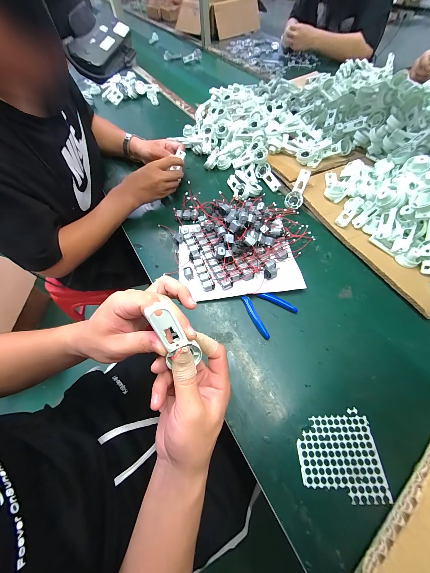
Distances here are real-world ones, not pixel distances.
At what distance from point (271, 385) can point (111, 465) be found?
0.950ft

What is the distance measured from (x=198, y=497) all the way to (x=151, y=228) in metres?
0.49

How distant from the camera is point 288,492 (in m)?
0.27

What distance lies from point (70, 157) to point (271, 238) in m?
0.47

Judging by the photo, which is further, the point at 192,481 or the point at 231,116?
the point at 231,116

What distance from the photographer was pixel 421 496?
112mm

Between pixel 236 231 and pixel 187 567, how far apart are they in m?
0.46

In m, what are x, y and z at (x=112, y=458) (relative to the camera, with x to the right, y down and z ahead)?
(-0.170, 0.283, 0.350)

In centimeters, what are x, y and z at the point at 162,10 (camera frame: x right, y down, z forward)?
(-36.2, -192.1, 147.2)

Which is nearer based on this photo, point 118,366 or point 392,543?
point 392,543

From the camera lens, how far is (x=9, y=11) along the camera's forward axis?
265 millimetres

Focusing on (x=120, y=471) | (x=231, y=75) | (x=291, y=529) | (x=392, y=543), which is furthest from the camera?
(x=231, y=75)

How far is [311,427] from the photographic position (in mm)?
305

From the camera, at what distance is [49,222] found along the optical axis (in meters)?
0.42

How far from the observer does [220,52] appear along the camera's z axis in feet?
3.66

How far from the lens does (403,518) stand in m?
0.11

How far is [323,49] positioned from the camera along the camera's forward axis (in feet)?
3.29

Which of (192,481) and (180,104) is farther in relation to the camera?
(180,104)

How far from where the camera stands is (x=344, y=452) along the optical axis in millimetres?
289

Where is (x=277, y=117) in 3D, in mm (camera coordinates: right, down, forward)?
(180, -485, 606)

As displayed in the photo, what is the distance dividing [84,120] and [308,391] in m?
0.79

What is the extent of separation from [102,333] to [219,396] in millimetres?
149

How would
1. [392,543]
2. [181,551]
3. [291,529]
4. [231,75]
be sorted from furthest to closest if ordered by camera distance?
1. [231,75]
2. [291,529]
3. [181,551]
4. [392,543]
